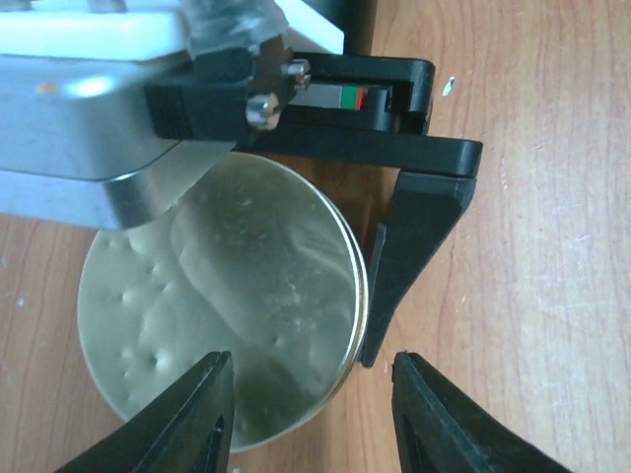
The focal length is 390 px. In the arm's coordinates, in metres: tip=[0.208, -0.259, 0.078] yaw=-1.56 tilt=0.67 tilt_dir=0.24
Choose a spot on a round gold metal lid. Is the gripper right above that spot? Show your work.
Round gold metal lid: at (218, 306)
Where the gripper would land: (319, 373)
Gap right in the image ~ -0.030 m
Gap up in the image ~ 0.017 m
Image right, in the arm's axes = (cos(yaw), sin(yaw)) = (cos(-1.56), sin(-1.56)) = (0.011, -1.000)
Image up, in the arm's axes = (-sin(yaw), cos(yaw)) = (1.000, 0.011)
Move = gap right * image right + gap up * image up = -0.030 * (0.011, -1.000) + 0.017 * (1.000, 0.011) = (0.017, 0.030) m
Goal = tip + move = (0.208, -0.259) + (0.017, 0.030) = (0.225, -0.229) m
Length of the move = sqrt(0.017**2 + 0.030**2) = 0.034 m
Lined up (within 0.02 m)? 0.034 >= 0.02, so no
